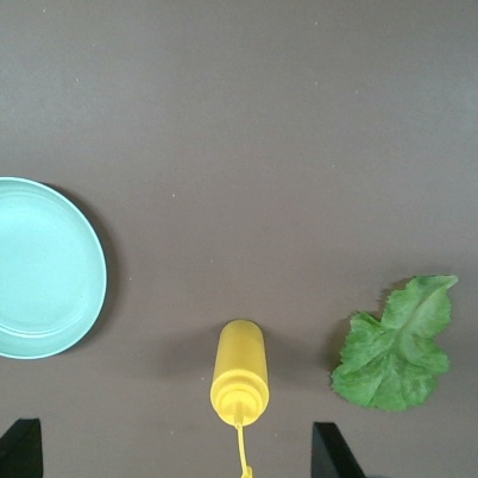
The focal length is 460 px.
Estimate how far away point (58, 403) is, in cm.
54.4
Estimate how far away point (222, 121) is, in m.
0.459
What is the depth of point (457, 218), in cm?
46.0
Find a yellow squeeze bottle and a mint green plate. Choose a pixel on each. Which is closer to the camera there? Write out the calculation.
Yellow squeeze bottle: pixel (240, 378), depth: about 35.2 cm
Mint green plate: pixel (13, 256), depth: about 50.2 cm
Compare the depths: 35.2 < 50.2
Closer to the camera: yellow squeeze bottle
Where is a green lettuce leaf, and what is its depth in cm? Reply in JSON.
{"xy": [391, 360], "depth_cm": 48.6}
